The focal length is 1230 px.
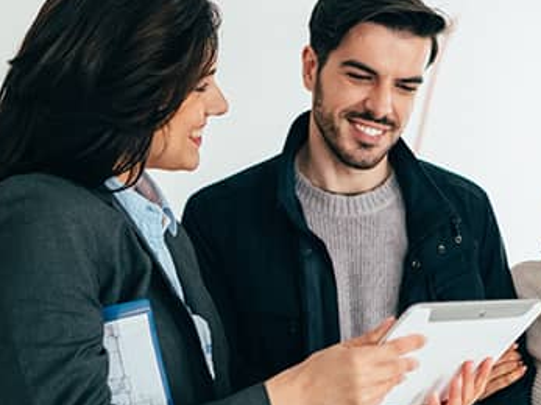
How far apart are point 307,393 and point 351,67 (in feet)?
2.43

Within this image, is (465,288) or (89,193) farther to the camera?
(465,288)

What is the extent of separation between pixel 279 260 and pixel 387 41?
355 millimetres

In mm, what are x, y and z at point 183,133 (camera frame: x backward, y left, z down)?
(-1278, 88, -71)

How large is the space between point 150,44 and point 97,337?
276 millimetres

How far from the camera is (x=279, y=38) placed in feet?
14.9

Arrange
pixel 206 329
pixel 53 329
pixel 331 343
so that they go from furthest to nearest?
pixel 331 343
pixel 206 329
pixel 53 329

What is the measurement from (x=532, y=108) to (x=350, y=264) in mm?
3719

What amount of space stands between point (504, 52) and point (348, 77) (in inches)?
141

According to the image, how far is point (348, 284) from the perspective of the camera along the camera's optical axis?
182 centimetres

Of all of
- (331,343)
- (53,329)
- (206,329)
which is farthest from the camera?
(331,343)

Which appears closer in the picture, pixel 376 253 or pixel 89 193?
pixel 89 193

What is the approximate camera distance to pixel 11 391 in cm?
111

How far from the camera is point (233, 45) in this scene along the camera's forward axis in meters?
4.46

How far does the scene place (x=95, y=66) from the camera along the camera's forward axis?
1.16 m

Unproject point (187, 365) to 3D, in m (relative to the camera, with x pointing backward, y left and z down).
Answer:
(-1.25, 0.08, 0.16)

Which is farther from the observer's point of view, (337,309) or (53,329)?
(337,309)

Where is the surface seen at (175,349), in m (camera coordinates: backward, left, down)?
(-1.24, 0.09, 0.15)

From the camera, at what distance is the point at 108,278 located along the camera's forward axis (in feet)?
3.84

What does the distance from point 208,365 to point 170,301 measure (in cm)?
8

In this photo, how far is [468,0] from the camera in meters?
5.11

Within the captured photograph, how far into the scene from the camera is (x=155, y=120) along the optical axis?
1.20 m

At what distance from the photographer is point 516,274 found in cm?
203
